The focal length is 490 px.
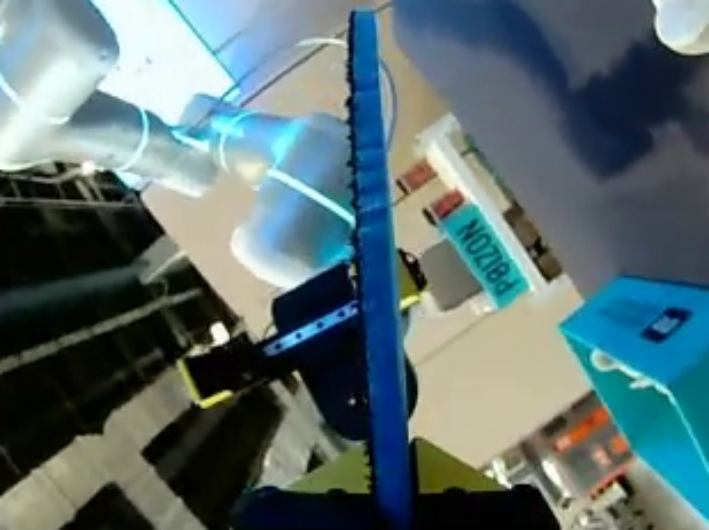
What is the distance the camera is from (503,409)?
2.63 meters

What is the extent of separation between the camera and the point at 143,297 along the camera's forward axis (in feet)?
21.09

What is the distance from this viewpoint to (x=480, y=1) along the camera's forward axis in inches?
20.91

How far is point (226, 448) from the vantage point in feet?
20.77

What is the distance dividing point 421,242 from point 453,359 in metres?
0.83

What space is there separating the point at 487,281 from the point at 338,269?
1.55m

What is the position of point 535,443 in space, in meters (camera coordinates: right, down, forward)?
(1.550, 1.578, 3.823)

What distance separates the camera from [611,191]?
1.839ft

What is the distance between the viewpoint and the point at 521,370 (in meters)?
2.58

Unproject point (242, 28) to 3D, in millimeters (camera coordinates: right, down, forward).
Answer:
(-562, -1124, 2096)

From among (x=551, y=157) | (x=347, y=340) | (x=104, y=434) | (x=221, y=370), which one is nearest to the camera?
(x=221, y=370)

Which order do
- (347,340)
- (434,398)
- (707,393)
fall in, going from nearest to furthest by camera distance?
(347,340)
(707,393)
(434,398)

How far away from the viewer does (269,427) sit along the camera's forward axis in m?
7.22

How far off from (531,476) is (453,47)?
13.287 feet

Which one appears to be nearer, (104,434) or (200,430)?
(104,434)

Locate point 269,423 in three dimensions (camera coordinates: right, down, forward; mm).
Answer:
(-1361, 2472, 7268)

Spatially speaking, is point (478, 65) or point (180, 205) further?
point (180, 205)

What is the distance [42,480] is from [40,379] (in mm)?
1127

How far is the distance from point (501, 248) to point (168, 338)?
5.76 m

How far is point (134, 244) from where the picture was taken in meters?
6.73

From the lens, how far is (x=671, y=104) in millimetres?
337

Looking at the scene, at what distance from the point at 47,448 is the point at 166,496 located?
1.61m

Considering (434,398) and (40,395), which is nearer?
(434,398)
